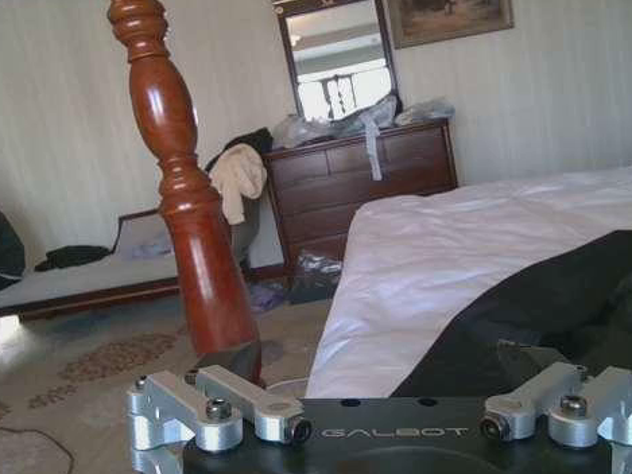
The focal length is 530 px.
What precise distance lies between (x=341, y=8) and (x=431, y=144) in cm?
115.6

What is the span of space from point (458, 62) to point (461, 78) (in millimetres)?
110

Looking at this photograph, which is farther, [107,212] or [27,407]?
[107,212]

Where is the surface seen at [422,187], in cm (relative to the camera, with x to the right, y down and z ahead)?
(66.4, -30.6, 325.9)

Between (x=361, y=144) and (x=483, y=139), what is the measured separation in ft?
3.228

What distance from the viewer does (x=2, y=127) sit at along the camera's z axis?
13.095 ft

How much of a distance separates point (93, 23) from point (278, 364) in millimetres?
2881

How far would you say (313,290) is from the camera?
3.129 m

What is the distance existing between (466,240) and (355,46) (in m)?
2.838

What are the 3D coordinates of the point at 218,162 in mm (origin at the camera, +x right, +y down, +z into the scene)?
(-563, -439, 3146)

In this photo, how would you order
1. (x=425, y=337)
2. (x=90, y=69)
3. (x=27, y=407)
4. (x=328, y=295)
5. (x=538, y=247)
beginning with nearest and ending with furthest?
(x=425, y=337)
(x=538, y=247)
(x=27, y=407)
(x=328, y=295)
(x=90, y=69)

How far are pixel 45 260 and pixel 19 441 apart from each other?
2297 mm

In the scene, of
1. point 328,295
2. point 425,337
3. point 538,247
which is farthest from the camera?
point 328,295

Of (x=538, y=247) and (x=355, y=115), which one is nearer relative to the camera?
(x=538, y=247)

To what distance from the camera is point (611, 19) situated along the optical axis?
3412 millimetres

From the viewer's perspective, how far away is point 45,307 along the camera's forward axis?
3384 mm

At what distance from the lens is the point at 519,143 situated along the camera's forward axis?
3.629m

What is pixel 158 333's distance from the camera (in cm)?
312.3

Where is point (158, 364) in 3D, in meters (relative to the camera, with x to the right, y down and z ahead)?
(-0.752, 0.611, 2.601)

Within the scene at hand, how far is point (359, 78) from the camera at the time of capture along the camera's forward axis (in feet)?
11.844

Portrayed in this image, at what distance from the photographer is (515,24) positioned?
3487 mm

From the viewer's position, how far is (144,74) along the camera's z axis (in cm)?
71.2
